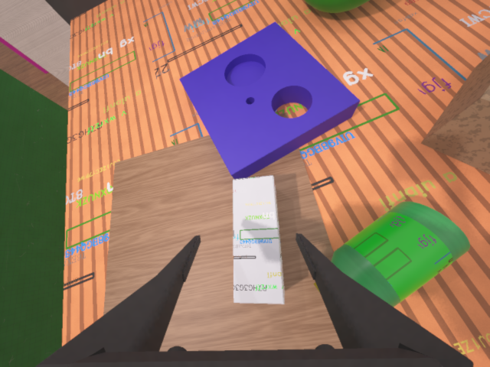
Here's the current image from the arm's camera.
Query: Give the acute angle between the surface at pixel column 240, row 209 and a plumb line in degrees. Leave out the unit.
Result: 90
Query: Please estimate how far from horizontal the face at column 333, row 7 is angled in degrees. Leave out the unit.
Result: 48
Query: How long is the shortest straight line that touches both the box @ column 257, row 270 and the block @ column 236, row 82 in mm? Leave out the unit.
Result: 11
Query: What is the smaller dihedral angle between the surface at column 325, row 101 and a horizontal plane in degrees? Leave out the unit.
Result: 0
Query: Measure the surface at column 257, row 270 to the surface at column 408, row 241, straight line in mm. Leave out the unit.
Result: 109
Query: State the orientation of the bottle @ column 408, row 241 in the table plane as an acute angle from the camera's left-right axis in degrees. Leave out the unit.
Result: 34
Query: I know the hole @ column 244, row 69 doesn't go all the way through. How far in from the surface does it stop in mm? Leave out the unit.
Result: 11
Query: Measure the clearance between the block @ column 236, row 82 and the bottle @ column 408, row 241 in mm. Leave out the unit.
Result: 102
